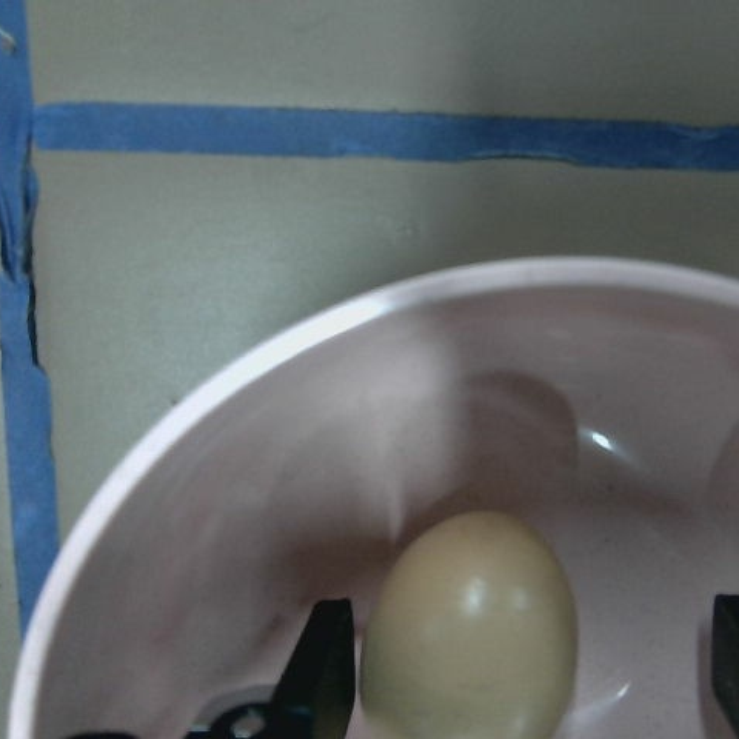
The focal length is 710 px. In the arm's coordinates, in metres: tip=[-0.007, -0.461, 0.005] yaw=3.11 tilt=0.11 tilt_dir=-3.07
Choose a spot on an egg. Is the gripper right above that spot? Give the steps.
Egg: pixel (470, 631)
Where the gripper would land: (529, 628)
Gap right in the picture ≈ -0.015 m
Gap up in the picture ≈ 0.014 m
Picture right, in the arm's axes = (cos(yaw), sin(yaw)) = (cos(3.11), sin(3.11)) = (-1.000, 0.032)
Picture up, in the arm's axes = (-sin(yaw), cos(yaw)) = (-0.032, -1.000)
Move = gap right * picture right + gap up * picture up = -0.015 * (-1.000, 0.032) + 0.014 * (-0.032, -1.000) = (0.015, -0.014) m
Goal = tip + move = (-0.007, -0.461) + (0.015, -0.014) = (0.008, -0.475) m
Length of the move = sqrt(0.015^2 + (-0.014)^2) = 0.021 m
Lined up (within 0.02 m)? 0.021 >= 0.02, so no
